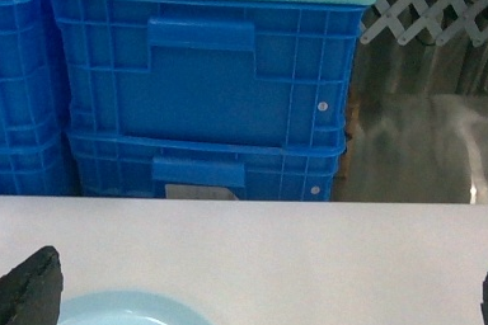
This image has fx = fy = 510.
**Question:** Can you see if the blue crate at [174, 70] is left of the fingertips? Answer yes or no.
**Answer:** Yes.

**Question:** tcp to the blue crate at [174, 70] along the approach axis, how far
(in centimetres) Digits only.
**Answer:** 41.7

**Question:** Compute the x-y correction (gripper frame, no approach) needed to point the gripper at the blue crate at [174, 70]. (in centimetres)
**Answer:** 7.1 to the left, then 11.9 down

